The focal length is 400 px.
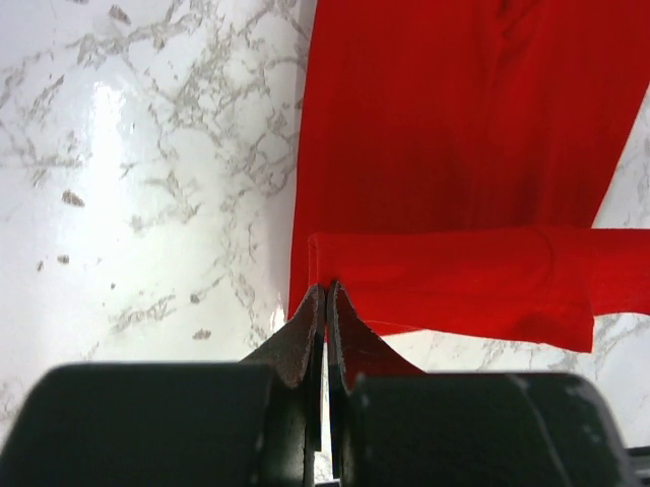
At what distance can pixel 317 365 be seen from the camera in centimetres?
7.6

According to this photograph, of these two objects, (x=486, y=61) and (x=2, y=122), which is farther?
(x=486, y=61)

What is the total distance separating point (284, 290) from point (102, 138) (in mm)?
129

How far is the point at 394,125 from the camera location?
0.224 meters

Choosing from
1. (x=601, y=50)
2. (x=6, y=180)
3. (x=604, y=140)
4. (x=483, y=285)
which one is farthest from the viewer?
(x=604, y=140)

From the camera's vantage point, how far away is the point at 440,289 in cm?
16.3

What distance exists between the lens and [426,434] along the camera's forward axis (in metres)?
0.030

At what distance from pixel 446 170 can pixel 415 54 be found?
2.75 inches

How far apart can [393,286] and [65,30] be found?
18.1 cm

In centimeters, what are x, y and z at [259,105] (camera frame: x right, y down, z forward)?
(-3.7, -7.3, 20.7)

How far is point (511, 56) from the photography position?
228mm

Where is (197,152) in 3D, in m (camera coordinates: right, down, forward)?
(-0.070, -0.048, 0.207)

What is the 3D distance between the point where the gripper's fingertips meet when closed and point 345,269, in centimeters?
1.4

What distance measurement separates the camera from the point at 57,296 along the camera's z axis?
213mm

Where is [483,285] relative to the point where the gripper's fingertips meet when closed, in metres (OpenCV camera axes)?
(0.066, -0.002, 0.016)

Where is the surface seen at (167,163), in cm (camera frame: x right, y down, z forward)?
(-8.5, -4.2, 20.5)

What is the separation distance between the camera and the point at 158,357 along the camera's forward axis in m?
0.242

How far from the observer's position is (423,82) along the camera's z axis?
0.717ft

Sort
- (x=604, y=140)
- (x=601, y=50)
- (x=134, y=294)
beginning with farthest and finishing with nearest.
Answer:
1. (x=604, y=140)
2. (x=601, y=50)
3. (x=134, y=294)

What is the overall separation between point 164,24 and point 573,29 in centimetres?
23.0

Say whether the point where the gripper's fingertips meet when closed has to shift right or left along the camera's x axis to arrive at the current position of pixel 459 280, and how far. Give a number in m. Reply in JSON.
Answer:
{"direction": "right", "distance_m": 0.054}

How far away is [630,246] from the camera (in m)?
0.185

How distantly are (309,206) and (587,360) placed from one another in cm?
31.1

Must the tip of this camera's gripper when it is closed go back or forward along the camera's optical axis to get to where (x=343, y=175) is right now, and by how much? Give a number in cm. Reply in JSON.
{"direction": "forward", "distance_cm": 7.9}

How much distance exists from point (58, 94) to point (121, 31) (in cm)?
4.1

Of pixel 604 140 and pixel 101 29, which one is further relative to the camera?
pixel 604 140

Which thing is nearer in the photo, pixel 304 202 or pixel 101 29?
pixel 101 29
